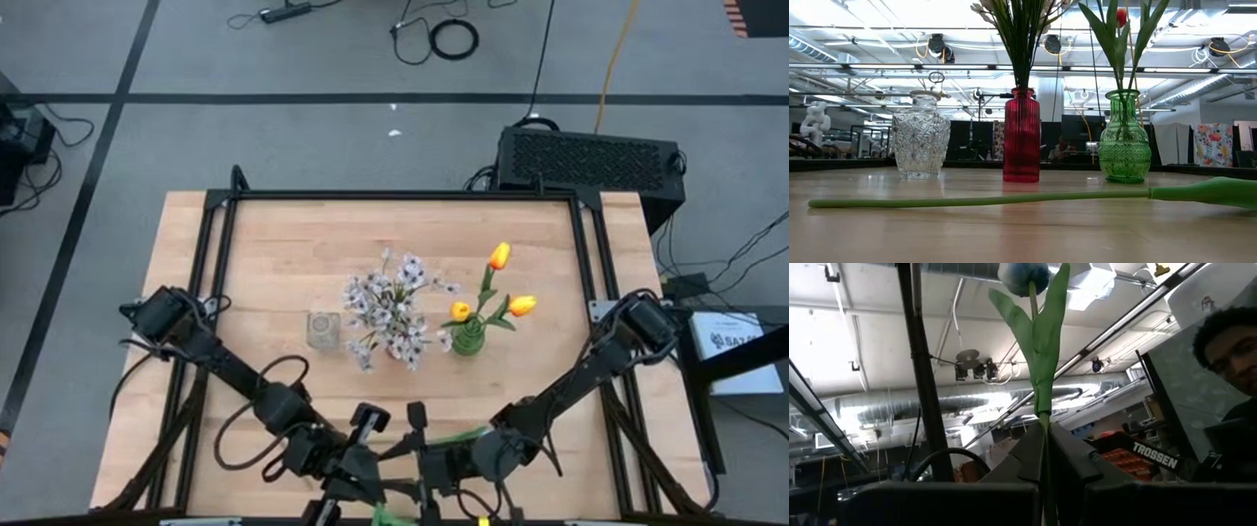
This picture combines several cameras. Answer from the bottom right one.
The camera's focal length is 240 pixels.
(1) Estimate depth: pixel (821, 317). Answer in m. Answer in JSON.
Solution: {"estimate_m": 2.262}
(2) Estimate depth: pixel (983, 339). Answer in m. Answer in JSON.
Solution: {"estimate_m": 3.358}
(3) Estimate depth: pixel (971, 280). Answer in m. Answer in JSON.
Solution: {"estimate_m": 2.423}
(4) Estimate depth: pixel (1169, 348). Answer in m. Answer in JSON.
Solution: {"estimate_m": 1.572}
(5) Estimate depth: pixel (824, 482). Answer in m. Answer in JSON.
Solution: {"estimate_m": 4.263}
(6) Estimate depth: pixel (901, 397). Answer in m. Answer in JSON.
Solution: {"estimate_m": 3.771}
